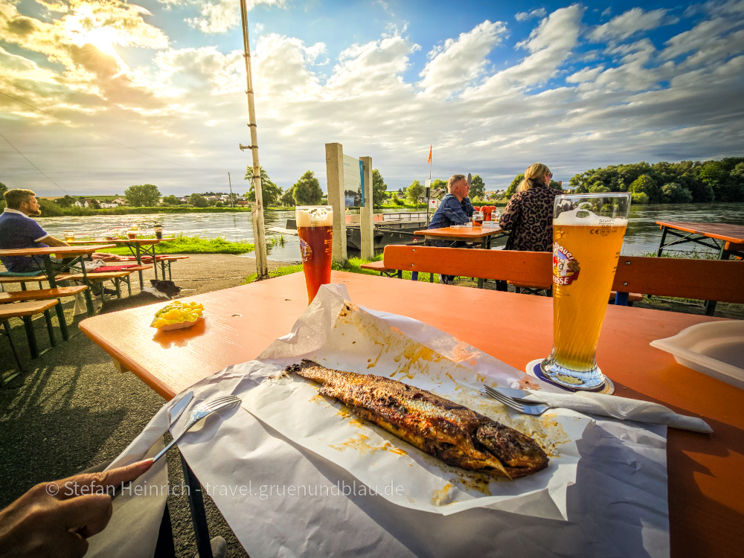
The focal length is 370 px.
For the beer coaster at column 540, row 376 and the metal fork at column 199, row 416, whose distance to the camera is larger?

beer coaster

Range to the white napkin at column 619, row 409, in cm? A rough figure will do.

34

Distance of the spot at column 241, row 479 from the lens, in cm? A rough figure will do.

32

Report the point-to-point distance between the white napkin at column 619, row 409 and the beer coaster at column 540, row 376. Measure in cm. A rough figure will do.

11

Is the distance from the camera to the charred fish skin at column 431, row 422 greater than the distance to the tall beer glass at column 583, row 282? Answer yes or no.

No

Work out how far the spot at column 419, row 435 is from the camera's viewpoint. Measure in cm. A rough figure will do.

34

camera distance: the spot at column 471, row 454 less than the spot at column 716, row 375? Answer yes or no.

Yes

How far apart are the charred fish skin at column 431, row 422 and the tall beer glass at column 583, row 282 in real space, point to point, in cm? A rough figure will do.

25

